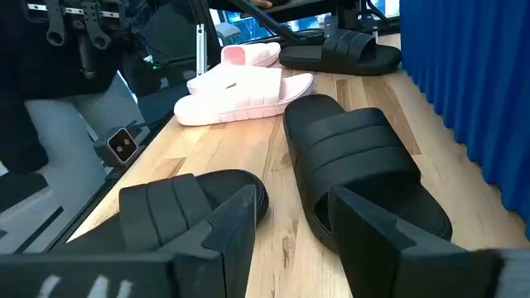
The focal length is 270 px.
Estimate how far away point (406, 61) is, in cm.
45.1
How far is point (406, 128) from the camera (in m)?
0.34
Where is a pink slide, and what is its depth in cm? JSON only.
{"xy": [258, 98], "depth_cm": 42.1}
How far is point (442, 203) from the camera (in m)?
0.24
